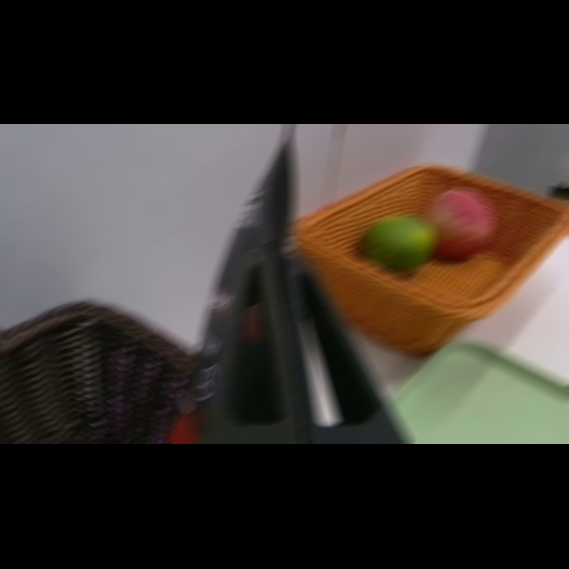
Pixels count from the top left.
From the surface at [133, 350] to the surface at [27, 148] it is 13.9 cm.
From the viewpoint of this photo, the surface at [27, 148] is 27.4 cm away.
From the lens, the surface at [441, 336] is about 46.7 cm away.
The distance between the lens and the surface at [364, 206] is 58.6 cm.
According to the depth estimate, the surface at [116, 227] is 34.9 cm from the camera.
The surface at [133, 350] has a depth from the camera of 33.1 cm.
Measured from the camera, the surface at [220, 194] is 41.9 cm away.
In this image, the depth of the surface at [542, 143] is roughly 113.0 cm.
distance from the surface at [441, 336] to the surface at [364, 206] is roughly 18.5 cm
